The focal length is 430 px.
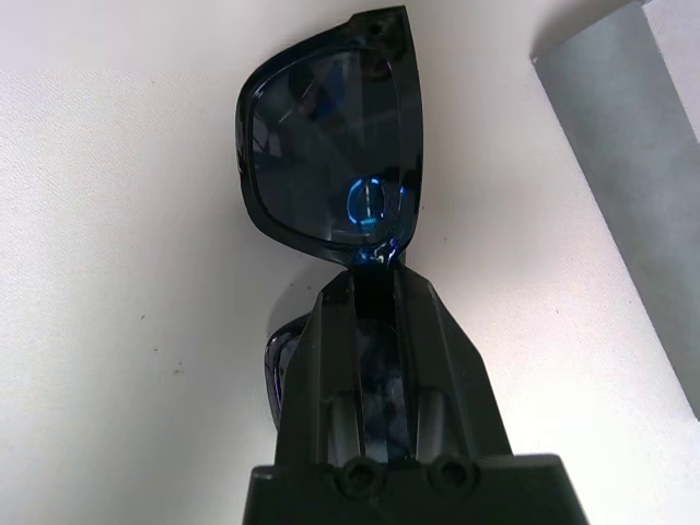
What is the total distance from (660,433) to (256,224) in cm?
16.8

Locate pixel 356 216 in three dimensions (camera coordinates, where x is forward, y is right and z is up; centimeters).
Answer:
(11.7, 0.3, 1.3)

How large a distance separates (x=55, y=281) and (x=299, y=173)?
0.089 m

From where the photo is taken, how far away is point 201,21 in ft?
0.442

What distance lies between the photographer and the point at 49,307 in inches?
5.44

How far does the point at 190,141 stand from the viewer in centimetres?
13.8

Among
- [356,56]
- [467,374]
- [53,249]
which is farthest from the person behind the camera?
[53,249]

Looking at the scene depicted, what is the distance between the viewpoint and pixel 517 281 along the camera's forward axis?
0.151m

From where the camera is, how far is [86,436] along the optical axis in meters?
0.143

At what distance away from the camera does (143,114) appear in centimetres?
13.6

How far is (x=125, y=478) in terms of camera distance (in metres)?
0.145

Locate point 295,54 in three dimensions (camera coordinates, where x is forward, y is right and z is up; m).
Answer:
(0.114, -0.013, 0.055)

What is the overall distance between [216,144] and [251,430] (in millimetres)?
97

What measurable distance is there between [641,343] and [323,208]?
13.0 cm

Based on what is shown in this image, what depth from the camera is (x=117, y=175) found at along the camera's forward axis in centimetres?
13.7

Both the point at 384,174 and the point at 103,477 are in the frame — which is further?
the point at 103,477

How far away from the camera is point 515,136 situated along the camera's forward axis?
5.78 inches

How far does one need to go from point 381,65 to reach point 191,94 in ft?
0.209

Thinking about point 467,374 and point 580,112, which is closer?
point 467,374

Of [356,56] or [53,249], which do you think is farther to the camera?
[53,249]

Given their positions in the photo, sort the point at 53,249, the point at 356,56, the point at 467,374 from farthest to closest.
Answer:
the point at 53,249
the point at 356,56
the point at 467,374

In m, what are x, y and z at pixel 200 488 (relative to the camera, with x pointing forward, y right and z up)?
(0.148, -0.050, -0.078)

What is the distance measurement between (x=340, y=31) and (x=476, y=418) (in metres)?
0.098
